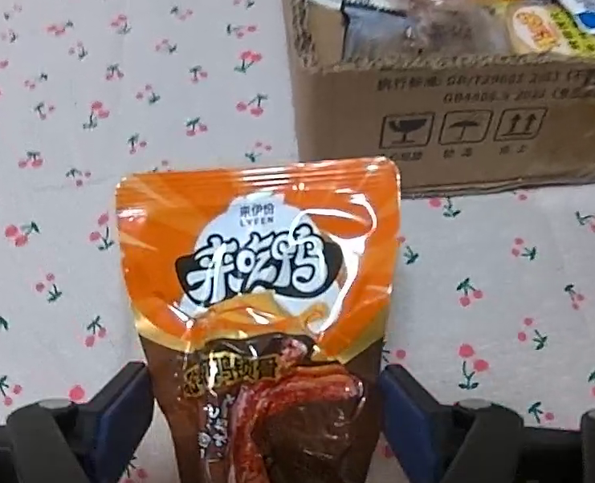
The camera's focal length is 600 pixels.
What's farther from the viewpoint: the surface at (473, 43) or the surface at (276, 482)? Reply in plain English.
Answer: It would be the surface at (473, 43).
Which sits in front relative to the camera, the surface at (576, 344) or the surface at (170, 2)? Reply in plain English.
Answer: The surface at (576, 344) is closer to the camera.
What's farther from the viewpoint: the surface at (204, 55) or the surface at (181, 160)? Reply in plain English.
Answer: The surface at (204, 55) is the farther one.
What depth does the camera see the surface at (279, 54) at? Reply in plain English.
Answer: 312 mm from the camera.
